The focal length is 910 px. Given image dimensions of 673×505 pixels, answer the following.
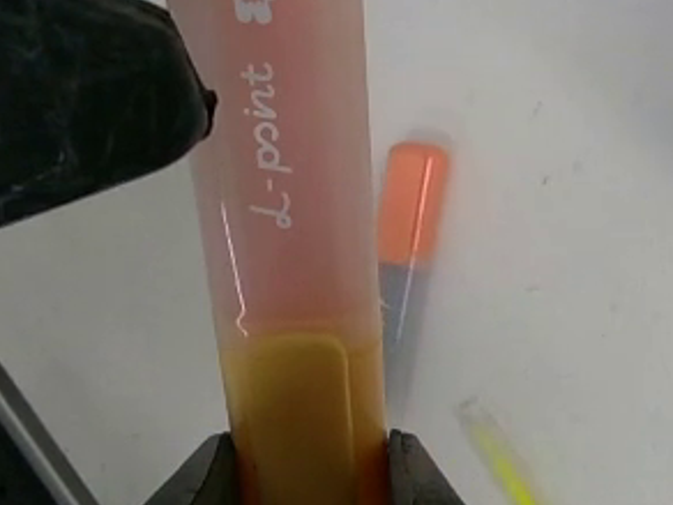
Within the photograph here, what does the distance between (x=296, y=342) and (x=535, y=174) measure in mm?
222

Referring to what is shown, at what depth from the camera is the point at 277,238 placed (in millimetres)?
120

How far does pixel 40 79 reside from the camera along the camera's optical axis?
8.2 centimetres

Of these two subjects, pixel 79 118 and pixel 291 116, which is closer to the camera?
pixel 79 118

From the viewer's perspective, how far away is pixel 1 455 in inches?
17.33

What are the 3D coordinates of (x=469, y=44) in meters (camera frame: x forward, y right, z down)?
(0.346, 0.049, -0.077)

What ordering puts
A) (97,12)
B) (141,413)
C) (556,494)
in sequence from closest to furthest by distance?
(97,12), (556,494), (141,413)

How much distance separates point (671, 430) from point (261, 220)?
0.23 metres

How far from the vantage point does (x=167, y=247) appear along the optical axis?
408mm

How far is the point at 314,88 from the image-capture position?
11.6 cm

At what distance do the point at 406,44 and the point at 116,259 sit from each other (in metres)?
0.17

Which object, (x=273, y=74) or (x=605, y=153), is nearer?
(x=273, y=74)

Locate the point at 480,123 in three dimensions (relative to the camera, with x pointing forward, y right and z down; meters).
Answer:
(0.341, 0.053, -0.047)

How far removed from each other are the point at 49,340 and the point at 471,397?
0.709ft

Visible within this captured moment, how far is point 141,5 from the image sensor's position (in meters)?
0.09

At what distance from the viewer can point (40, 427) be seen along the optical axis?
1.449 ft

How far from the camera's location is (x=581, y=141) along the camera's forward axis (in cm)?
32.3

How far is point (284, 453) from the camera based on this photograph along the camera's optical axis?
0.13m

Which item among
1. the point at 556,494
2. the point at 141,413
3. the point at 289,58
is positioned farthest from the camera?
the point at 141,413

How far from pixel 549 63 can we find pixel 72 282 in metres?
0.24

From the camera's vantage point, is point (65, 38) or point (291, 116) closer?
point (65, 38)

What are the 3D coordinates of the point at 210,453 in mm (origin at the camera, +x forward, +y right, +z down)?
(130, -18, 29)

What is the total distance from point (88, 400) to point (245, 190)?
1.091 ft
